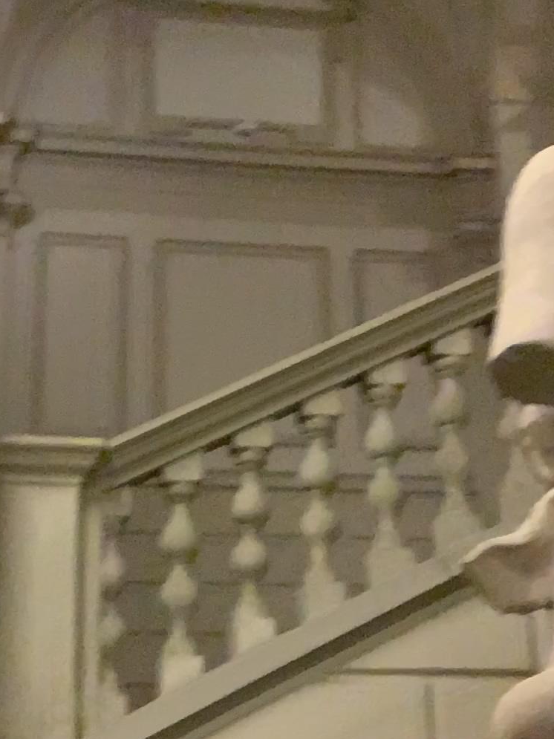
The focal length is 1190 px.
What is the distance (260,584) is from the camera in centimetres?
370

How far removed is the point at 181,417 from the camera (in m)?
3.79

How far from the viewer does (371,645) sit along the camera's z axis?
3622 millimetres

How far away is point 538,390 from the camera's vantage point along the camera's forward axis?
90.7 inches

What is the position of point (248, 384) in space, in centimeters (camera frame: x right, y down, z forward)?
(-9, 5, 385)

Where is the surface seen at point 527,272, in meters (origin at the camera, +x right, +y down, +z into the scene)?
(0.48, -0.19, 2.36)

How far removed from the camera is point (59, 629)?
3508 mm

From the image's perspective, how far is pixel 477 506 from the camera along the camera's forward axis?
12.7 feet

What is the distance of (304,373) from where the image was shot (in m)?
3.87

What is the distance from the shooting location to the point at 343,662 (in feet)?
11.8

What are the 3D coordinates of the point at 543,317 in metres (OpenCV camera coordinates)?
(0.49, -0.09, 2.25)

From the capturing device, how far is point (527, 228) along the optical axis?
242cm
